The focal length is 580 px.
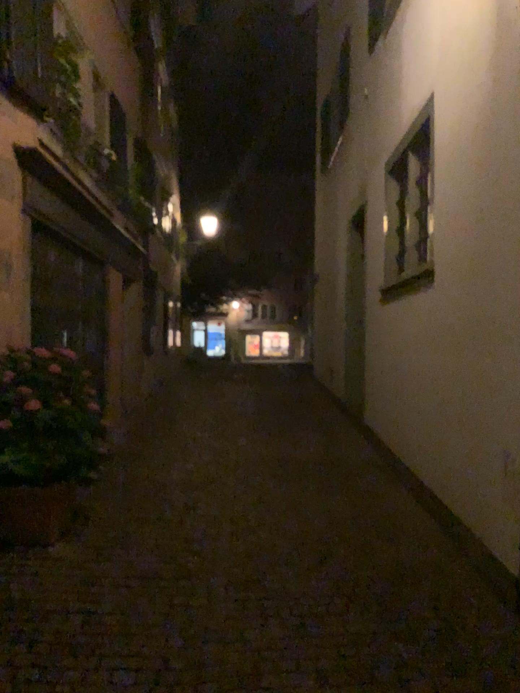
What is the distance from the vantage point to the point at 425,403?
178 inches

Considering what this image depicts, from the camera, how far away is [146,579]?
11.0ft

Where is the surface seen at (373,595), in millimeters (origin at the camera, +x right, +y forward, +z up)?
(612, 3113, -1368)

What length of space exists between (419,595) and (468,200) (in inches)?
91.4

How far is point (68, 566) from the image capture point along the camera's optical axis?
3473 mm

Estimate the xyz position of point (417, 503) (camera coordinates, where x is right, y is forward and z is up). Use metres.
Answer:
(1.21, 4.46, -1.26)

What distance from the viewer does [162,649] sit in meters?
2.69

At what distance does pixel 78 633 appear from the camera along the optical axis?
2793mm

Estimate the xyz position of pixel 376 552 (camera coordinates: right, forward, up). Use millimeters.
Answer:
(736, 3658, -1336)

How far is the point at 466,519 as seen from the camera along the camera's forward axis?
11.9ft

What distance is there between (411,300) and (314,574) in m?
2.52

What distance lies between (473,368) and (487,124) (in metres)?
1.40

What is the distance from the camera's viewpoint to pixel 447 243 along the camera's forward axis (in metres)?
4.01

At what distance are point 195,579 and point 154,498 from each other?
1473mm

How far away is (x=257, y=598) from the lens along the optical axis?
314 centimetres

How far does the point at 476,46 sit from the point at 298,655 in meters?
3.42

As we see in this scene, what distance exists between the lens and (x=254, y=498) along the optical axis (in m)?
4.78
